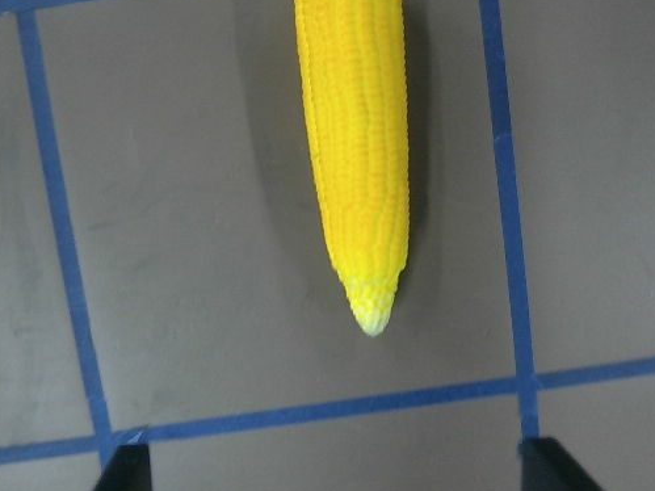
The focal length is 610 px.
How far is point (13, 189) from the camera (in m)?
0.318
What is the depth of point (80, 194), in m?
0.319
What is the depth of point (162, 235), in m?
0.323
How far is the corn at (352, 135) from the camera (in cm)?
28.3
